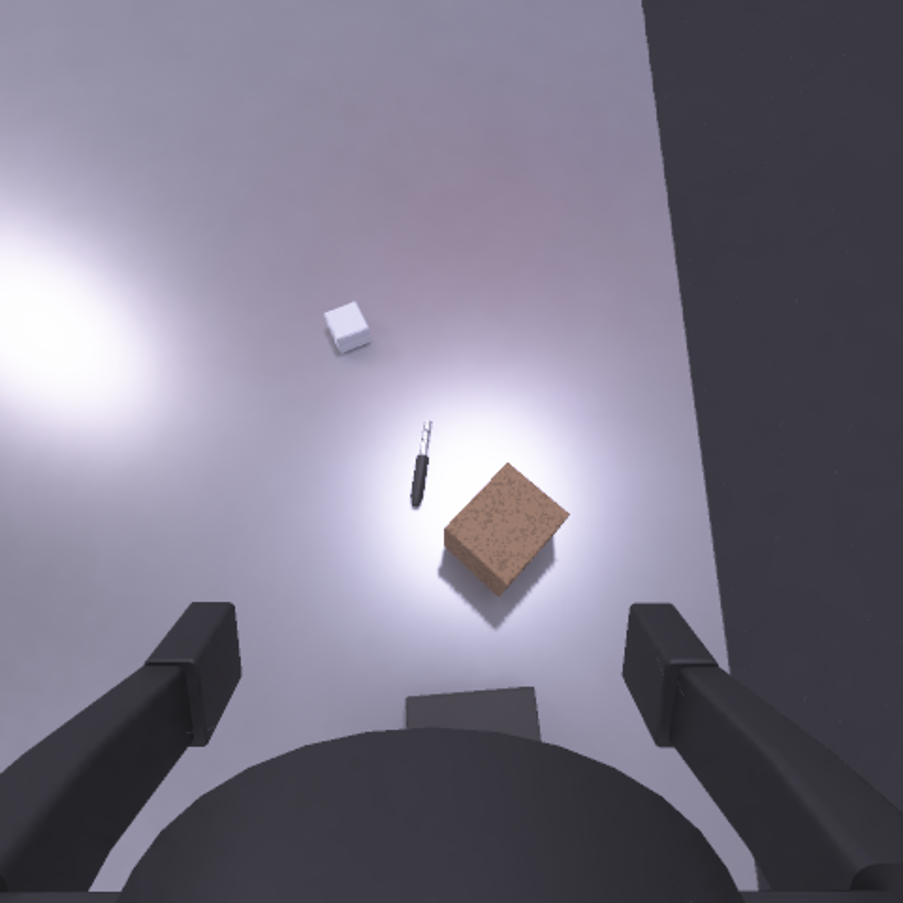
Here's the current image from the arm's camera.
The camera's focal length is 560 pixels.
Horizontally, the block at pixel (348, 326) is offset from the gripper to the left.
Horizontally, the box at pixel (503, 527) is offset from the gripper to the right.
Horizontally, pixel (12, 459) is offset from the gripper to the left.
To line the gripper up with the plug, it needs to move 0.9 cm to the left.
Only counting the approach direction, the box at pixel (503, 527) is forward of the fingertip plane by 20.0 cm.
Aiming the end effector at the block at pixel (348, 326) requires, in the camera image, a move up.
